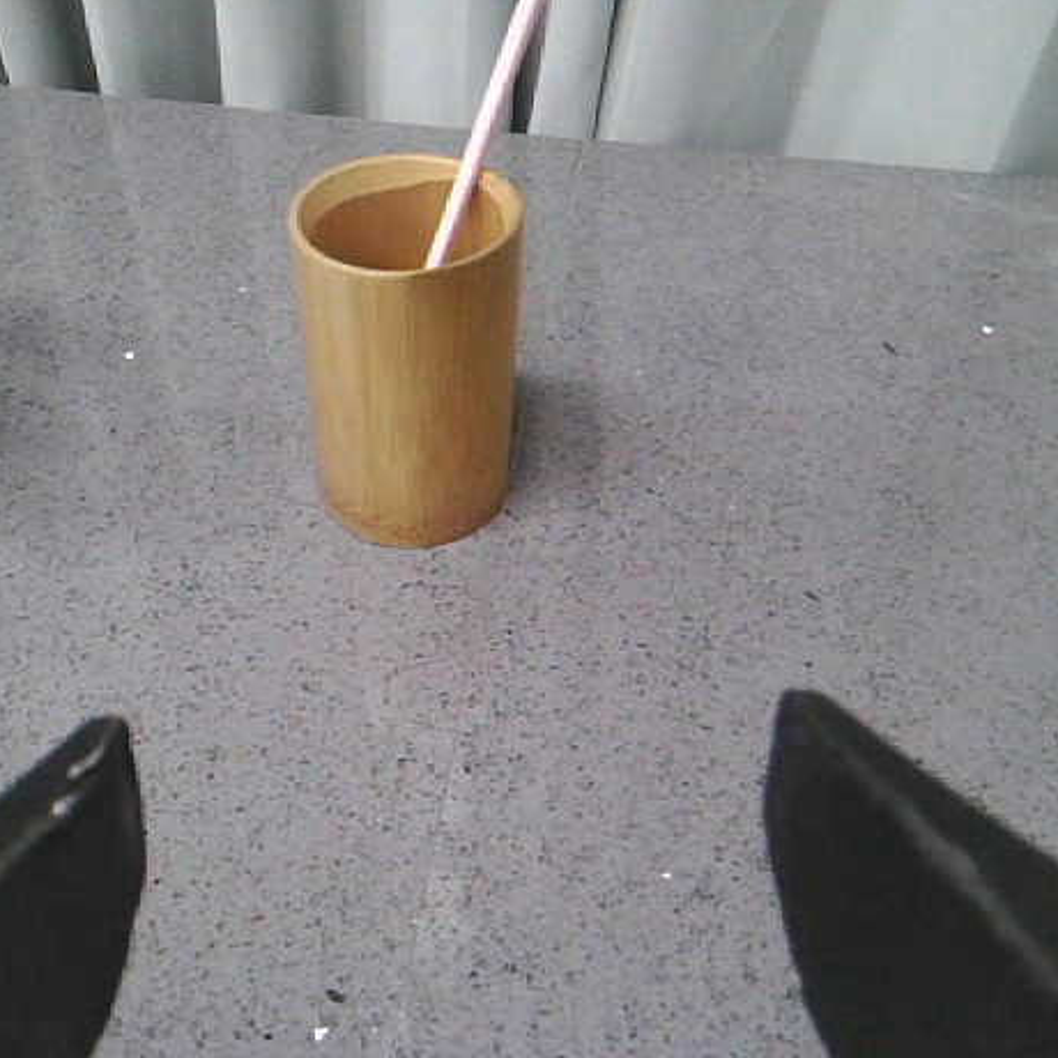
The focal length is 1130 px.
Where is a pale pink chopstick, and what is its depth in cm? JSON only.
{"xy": [523, 44], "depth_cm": 39.7}
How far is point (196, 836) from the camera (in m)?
0.358
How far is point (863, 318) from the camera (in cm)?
56.5
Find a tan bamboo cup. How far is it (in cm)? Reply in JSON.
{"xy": [410, 343], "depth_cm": 37.3}
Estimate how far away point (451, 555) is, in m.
0.444
